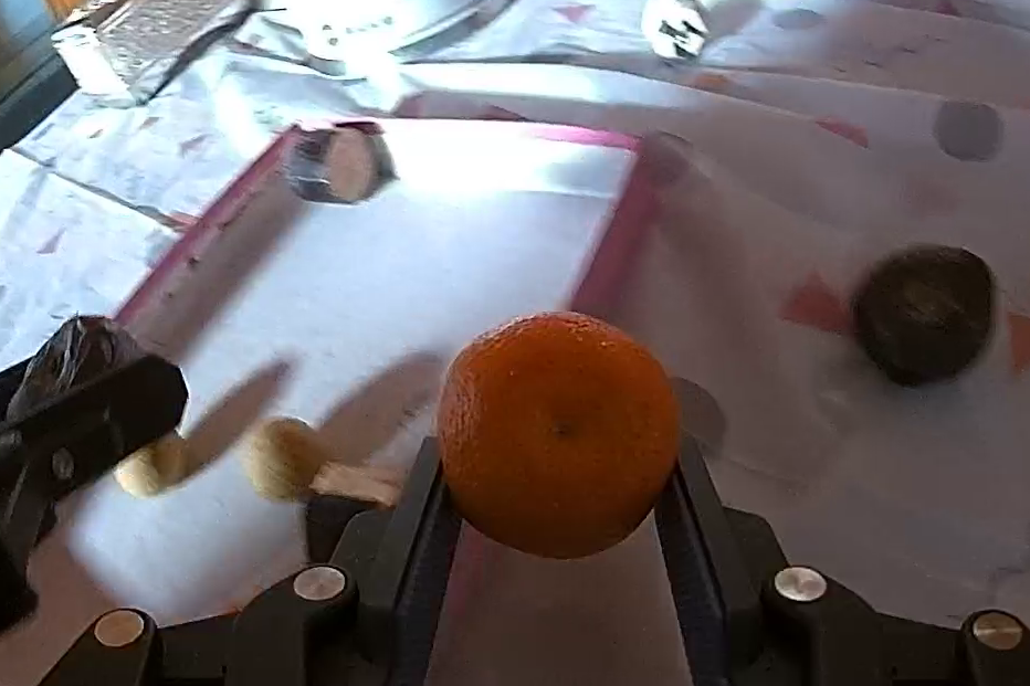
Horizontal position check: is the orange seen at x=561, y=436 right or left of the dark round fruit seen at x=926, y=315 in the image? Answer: Left
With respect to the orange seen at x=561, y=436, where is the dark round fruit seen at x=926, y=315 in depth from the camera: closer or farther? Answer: Farther
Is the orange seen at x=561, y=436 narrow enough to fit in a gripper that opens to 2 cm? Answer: No
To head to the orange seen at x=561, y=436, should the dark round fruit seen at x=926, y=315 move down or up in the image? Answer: Down
